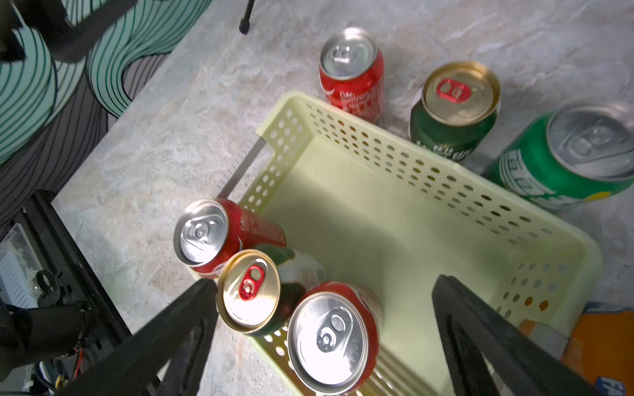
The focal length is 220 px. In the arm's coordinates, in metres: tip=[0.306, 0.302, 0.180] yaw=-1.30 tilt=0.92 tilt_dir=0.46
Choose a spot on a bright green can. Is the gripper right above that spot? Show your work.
Bright green can: at (583, 147)
Going straight down, the gripper lands at: (342, 317)
Error right in the image ≈ 0.162 m
Error up in the image ≈ 0.096 m
Image right, in the arm's axes = (cos(yaw), sin(yaw)) = (cos(-1.30), sin(-1.30)) = (0.267, -0.964)
Image up, in the arm's axes = (-sin(yaw), cos(yaw)) = (0.964, 0.267)
Move = error right × image right + error up × image up = 0.162 × (0.267, -0.964) + 0.096 × (0.964, 0.267) = (0.136, -0.131) m
Goal = tip + move = (0.306, 0.302) + (0.136, -0.131) = (0.442, 0.171) m
Length of the move = √(0.136² + (-0.131)²) = 0.189 m
Lined up (within 0.02 m)? 0.189 ≥ 0.02, so no
